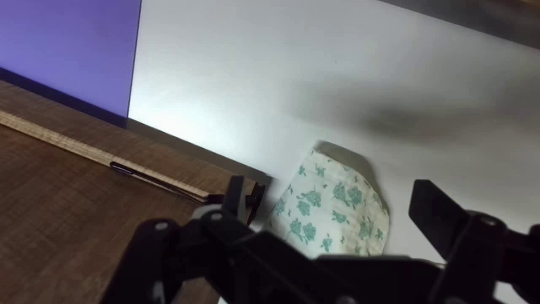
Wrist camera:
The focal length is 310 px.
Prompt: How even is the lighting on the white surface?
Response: Uneven, with bright and shadowed areas

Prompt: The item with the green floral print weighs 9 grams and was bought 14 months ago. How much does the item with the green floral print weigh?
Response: It weighs 9 grams.

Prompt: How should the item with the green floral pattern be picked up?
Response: Pinch it gently near an edge

Prompt: From where the camera sits, does point [230, 274] lie nearer than point [403, 117]? Write 1 for yes and 0 for no.
Response: 1

Prompt: Could you estimate how far the cloth at [328, 202] is from the camera (meters)? Just the number.
Response: 0.256

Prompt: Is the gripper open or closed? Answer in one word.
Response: Open

